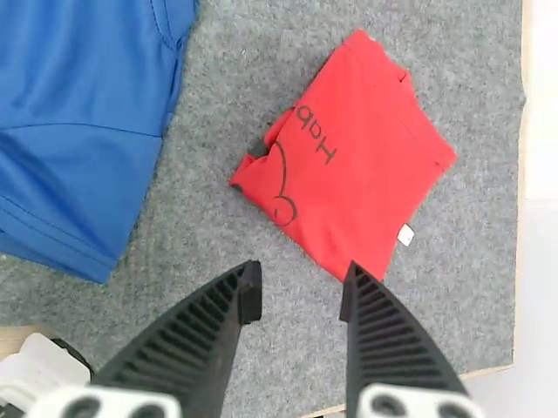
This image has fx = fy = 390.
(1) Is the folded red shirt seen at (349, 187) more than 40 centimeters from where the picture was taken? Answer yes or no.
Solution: No.
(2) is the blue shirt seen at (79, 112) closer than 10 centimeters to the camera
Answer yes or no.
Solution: No.
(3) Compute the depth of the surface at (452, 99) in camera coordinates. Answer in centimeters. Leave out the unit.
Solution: 38.0
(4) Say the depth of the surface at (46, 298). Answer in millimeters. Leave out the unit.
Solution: 237
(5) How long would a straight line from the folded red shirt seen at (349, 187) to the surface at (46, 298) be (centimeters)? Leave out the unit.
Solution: 21.6
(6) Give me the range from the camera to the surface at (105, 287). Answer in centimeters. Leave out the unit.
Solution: 25.1
